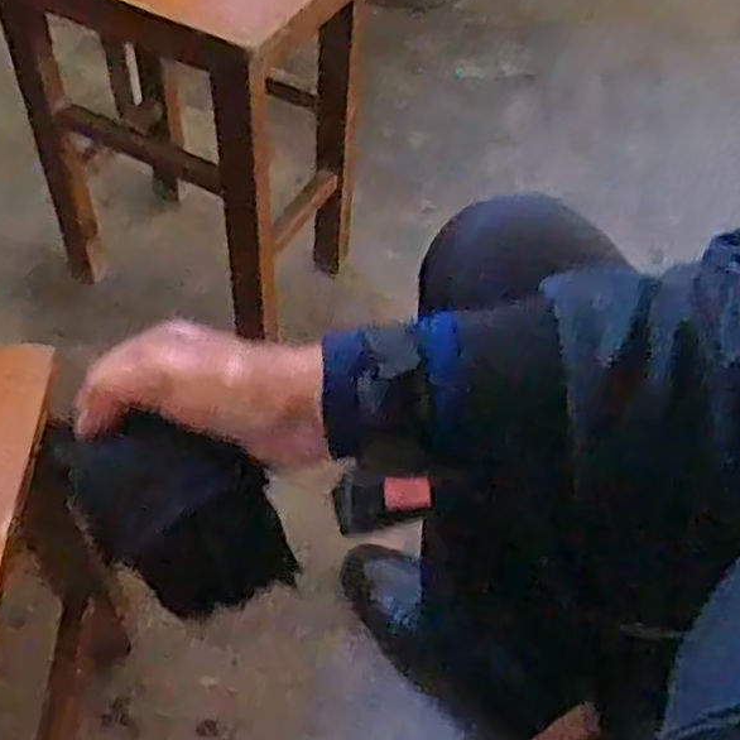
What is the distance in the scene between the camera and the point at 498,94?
148.1 cm

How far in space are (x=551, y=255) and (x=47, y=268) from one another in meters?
0.747

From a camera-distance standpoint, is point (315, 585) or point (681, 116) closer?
point (315, 585)

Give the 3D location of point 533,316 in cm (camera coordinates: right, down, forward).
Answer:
(8.4, -2.9, 43.3)

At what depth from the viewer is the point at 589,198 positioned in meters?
1.671

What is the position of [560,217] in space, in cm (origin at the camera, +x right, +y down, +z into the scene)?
(13.2, -10.7, 57.7)

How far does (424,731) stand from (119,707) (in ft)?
0.954

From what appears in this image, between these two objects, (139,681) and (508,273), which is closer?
(508,273)

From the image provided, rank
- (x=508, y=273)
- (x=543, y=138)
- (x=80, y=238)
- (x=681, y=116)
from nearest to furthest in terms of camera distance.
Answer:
1. (x=508, y=273)
2. (x=80, y=238)
3. (x=543, y=138)
4. (x=681, y=116)

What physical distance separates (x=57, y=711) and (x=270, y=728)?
20.0cm

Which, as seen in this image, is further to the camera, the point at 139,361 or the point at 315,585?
the point at 315,585

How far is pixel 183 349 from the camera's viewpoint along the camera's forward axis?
0.431m

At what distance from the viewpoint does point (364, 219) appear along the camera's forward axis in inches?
46.43

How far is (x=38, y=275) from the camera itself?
1080 millimetres

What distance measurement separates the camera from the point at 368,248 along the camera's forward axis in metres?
1.180

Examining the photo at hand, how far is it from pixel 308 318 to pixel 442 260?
0.637m

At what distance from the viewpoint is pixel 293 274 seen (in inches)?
45.10

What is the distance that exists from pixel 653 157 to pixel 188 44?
4.096ft

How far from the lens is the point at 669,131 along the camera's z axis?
171.5 cm

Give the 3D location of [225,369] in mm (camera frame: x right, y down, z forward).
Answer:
(-75, -1, 424)

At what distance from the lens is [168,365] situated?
16.69 inches

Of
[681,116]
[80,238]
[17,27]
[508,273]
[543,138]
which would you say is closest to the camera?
[508,273]

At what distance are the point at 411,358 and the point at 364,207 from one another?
0.785 metres
